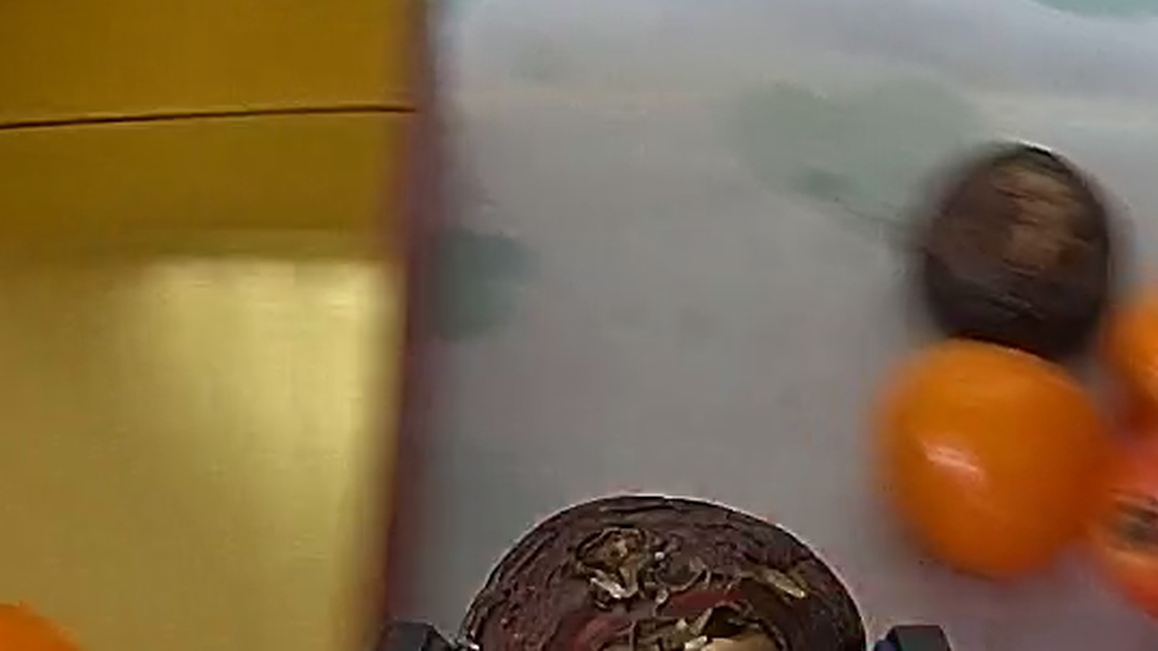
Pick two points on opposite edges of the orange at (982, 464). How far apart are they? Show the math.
True size: about 3.5 cm
Edge pixels: (952, 565), (1017, 351)
Size in pixels = sqrt((1017 - 952)^2 + (565 - 351)^2) = 224 px
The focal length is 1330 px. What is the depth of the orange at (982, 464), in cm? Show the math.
Distance from the camera = focal length * true size / size in pixels = 1330 * 3.5 / 224 = 20.8 cm
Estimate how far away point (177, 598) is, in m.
0.21
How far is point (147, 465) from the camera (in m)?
0.22
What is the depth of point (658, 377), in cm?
23.7
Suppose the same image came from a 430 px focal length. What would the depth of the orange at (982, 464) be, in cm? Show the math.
Distance from the camera = focal length * true size / size in pixels = 430 * 3.5 / 224 = 6.7 cm
